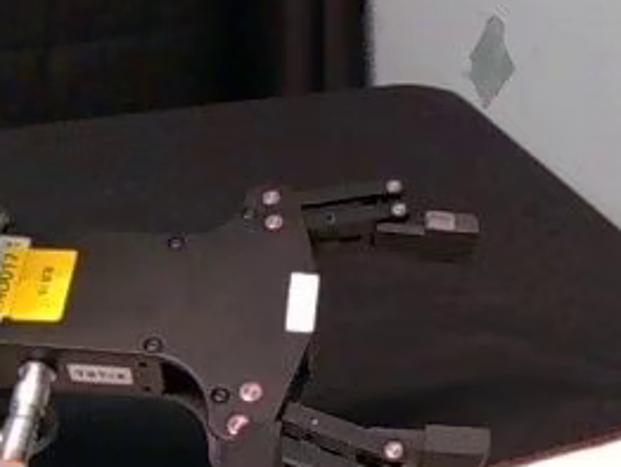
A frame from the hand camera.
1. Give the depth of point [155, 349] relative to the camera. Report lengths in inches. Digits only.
10.7
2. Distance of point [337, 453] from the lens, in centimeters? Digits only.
27.1
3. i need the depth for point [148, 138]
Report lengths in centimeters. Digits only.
66.8
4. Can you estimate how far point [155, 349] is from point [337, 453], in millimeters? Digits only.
59
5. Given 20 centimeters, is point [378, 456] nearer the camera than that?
No.
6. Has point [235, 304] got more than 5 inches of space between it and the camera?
Yes.
